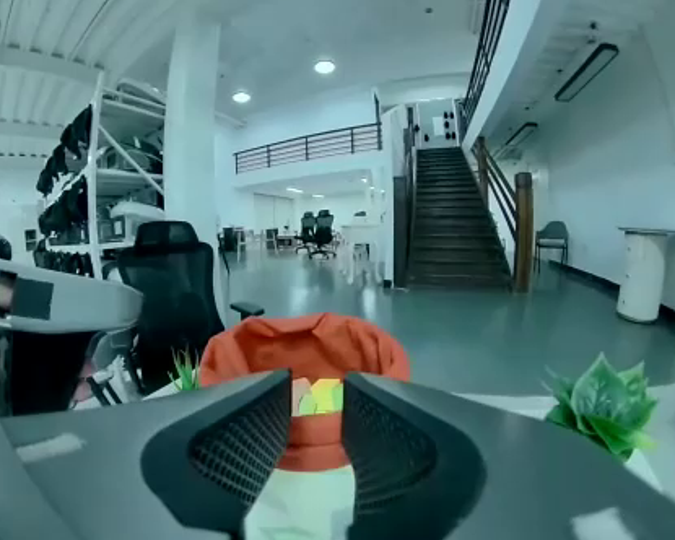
**Taking 1.7 m as the threshold, is the staircase near (452, 222) beyond it from the camera? (Y/N)**
Y

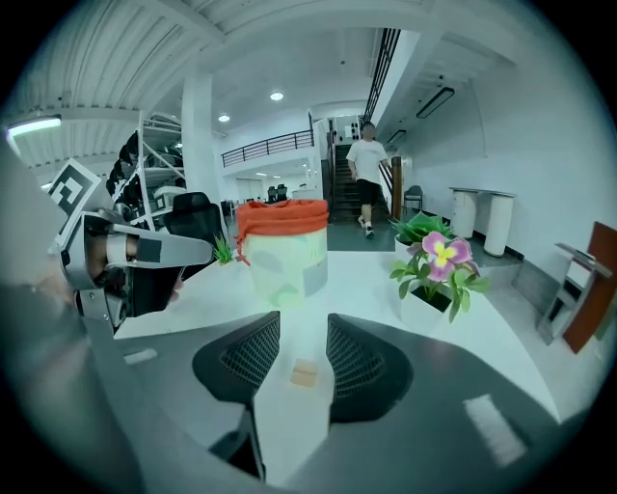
**Taking 0.3 m as the threshold, is the small tan wooden block near (304, 371) beyond it from the camera? (Y/N)**
N

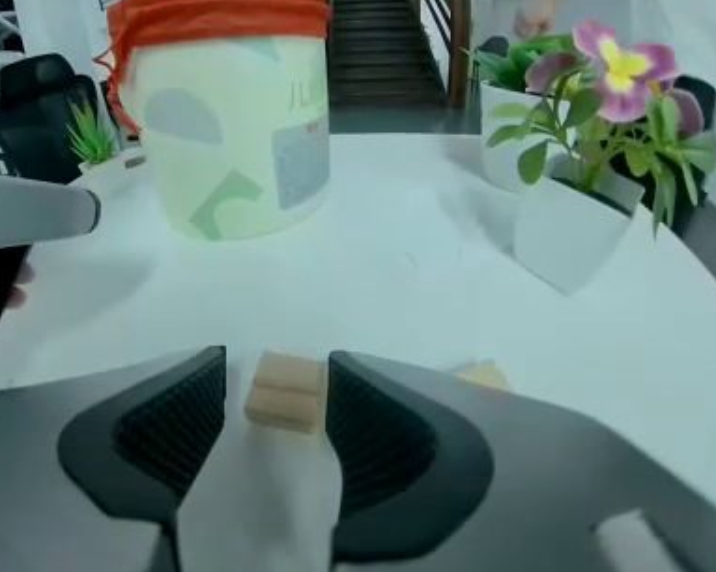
**Taking 0.4 m as the threshold, is the spot at (245, 313) beyond it from the camera? (Y/N)**
N

